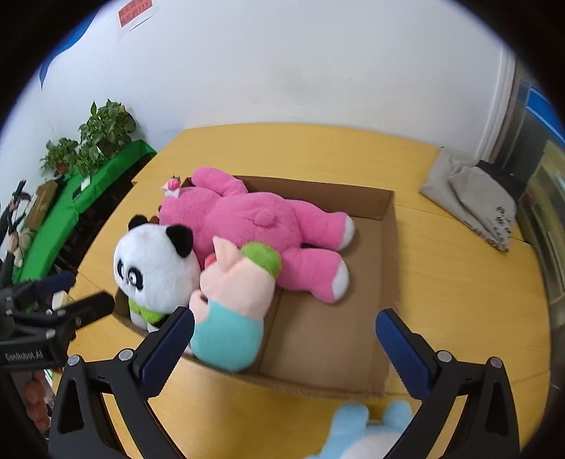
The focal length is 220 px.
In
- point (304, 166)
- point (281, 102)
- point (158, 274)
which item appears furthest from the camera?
point (281, 102)

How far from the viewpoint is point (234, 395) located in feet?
0.805

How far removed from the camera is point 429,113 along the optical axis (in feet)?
1.726

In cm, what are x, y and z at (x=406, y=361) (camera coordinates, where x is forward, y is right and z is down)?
(7.1, 5.1, 4.9)

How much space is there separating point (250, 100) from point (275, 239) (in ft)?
2.125

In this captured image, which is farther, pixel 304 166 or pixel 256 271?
pixel 304 166

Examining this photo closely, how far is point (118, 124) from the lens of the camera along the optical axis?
727 millimetres

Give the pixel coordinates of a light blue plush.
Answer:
[367,431]

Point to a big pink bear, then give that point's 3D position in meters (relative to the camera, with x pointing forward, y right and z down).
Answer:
(258, 226), at (0.287, -0.034, -0.024)

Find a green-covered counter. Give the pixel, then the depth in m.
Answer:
(111, 174), 0.833 m

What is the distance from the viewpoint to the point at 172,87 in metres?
0.623

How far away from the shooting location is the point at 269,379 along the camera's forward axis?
9.69 inches

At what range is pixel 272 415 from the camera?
0.744ft

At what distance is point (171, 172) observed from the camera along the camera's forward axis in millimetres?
557

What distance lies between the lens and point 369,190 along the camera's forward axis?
1.115ft

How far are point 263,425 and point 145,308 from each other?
0.234 m

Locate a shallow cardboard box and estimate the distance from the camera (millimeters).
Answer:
(385,247), 334 millimeters

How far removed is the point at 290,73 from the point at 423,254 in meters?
0.661

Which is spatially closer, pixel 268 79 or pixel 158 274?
pixel 158 274

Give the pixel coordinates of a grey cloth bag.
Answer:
(473, 198)

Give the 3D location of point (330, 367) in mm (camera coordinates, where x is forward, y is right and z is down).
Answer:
(251, 62, 162)

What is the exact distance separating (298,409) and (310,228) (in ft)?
0.857

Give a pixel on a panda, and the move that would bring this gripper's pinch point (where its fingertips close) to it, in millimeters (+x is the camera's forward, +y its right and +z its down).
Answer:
(155,268), offset (116, -166, -5)
